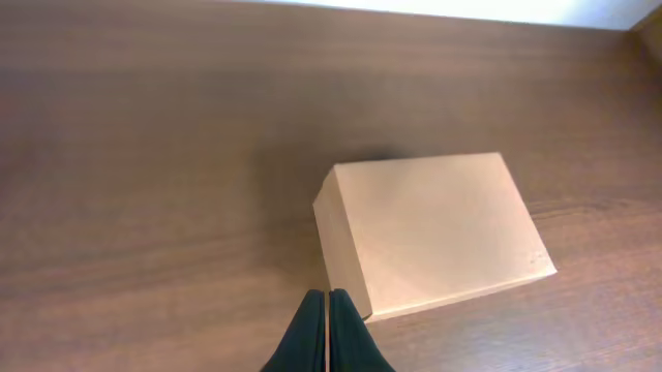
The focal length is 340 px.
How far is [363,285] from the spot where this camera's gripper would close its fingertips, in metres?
0.184

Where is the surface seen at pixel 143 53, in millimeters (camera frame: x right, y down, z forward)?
(-248, -176, 438)

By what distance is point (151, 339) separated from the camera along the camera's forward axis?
0.995ft

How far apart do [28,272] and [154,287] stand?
0.108m

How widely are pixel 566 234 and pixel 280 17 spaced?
1.778ft

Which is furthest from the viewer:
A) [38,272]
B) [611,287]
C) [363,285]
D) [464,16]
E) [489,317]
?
[464,16]

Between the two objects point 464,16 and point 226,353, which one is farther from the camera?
point 464,16

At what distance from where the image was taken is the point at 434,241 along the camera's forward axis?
0.300 metres

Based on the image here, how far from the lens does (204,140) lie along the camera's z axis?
1.326 feet

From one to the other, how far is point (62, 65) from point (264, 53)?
0.813 feet

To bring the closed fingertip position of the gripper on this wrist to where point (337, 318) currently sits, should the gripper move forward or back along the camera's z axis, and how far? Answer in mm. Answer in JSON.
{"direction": "back", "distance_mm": 21}

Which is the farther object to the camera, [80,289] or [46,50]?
[46,50]

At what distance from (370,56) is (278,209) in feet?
1.014

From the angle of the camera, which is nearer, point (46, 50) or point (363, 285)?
point (363, 285)

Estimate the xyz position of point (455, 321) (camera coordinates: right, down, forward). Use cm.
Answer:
(14.2, 15.5, 38.2)

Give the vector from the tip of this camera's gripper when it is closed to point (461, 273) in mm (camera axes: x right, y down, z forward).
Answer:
(115, 42, 197)

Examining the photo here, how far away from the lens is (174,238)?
0.347m

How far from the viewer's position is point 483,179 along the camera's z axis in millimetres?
350

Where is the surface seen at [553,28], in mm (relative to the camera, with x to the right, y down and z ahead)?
(488, -348, 729)

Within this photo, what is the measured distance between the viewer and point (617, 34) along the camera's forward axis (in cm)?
79.0

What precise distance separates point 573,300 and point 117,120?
61.1cm

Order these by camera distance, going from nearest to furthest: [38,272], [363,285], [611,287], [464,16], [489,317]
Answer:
[363,285] → [38,272] → [489,317] → [611,287] → [464,16]

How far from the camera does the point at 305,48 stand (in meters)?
0.515

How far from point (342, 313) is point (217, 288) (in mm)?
293

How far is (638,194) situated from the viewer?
0.558m

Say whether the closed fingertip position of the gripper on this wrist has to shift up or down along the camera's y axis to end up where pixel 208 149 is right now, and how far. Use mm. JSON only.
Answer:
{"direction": "up", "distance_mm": 79}

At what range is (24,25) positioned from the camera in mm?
413
